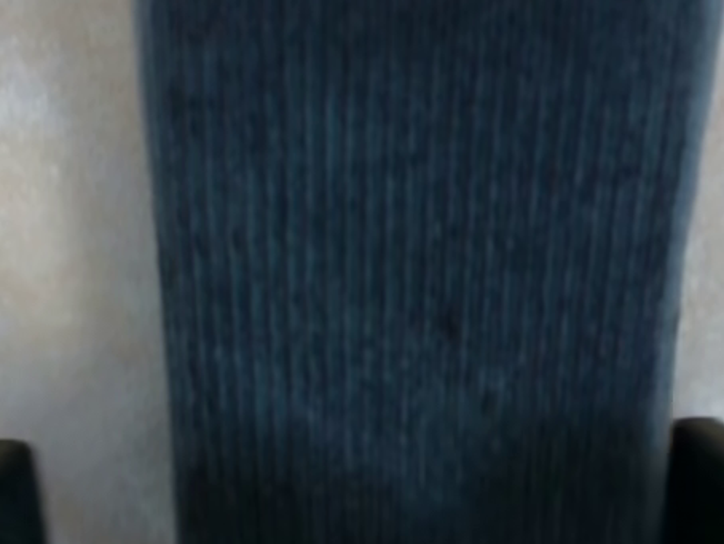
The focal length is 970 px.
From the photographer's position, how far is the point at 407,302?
10.1 centimetres

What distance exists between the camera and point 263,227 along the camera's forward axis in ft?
0.326

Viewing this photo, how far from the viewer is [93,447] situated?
0.436 feet

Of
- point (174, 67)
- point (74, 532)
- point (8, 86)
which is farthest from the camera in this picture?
point (74, 532)

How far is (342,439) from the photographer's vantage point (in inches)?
4.15

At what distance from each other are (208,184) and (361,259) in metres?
0.017

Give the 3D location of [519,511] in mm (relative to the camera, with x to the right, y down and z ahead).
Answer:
(17, 26, 108)

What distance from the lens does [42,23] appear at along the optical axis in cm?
11.4

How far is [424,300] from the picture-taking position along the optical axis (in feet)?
0.331

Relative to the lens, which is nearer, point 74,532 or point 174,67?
point 174,67

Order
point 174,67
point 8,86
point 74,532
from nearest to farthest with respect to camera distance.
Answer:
point 174,67
point 8,86
point 74,532

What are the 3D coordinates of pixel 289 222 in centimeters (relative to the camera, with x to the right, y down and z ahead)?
(-0.7, -0.5, 9.9)

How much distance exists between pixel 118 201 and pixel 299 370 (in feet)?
0.116

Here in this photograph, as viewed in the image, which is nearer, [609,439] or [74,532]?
[609,439]

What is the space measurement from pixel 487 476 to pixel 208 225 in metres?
0.041

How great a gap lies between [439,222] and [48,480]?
0.236ft

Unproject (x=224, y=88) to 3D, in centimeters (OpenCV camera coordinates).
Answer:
(-1.4, -1.8, 9.5)

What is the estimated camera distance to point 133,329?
127 mm

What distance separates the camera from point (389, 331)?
0.102 metres

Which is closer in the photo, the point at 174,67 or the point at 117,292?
the point at 174,67

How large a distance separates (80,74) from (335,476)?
5.6 cm

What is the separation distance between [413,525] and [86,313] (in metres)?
0.051

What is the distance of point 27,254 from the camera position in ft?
0.405
